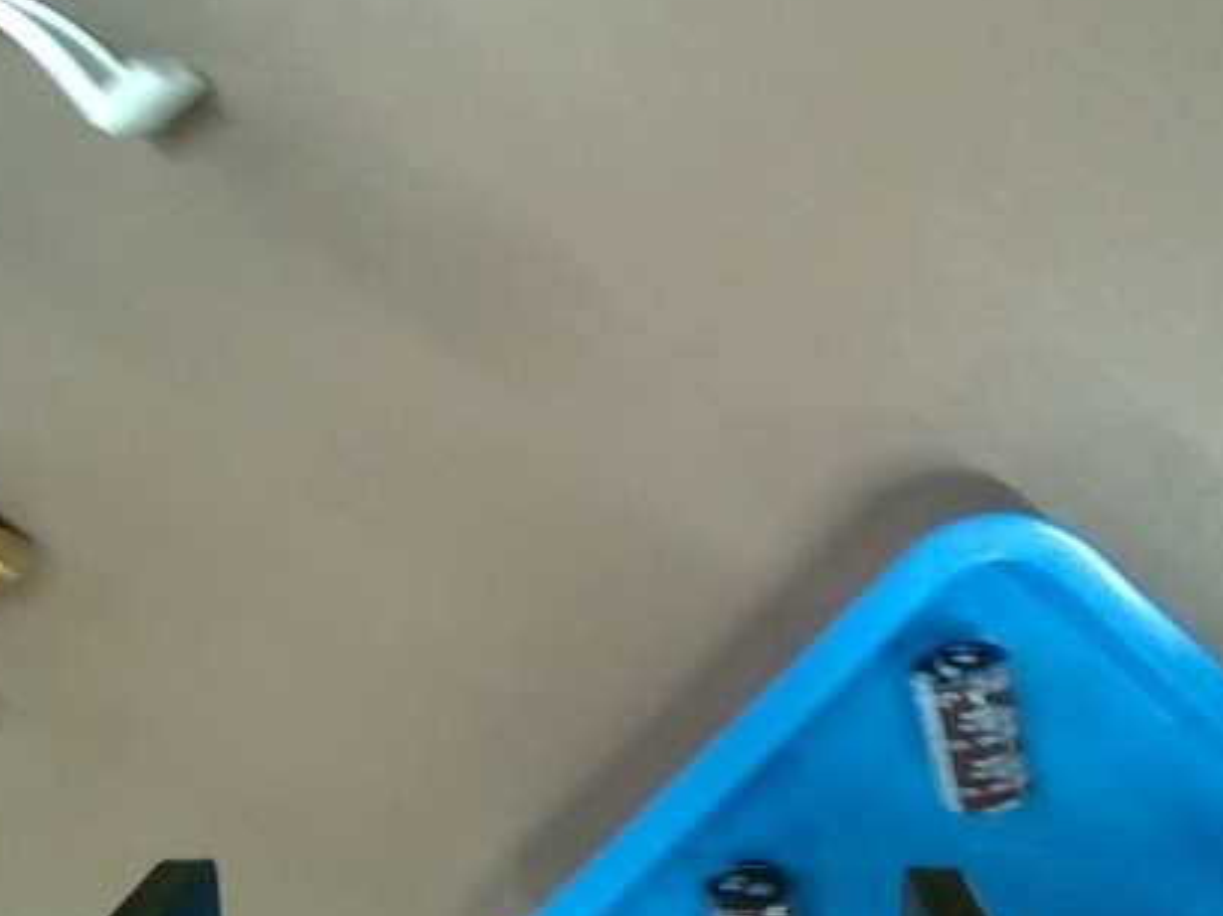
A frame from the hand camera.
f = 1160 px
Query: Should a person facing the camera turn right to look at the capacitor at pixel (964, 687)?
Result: no
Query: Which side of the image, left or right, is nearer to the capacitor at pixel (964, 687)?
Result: right
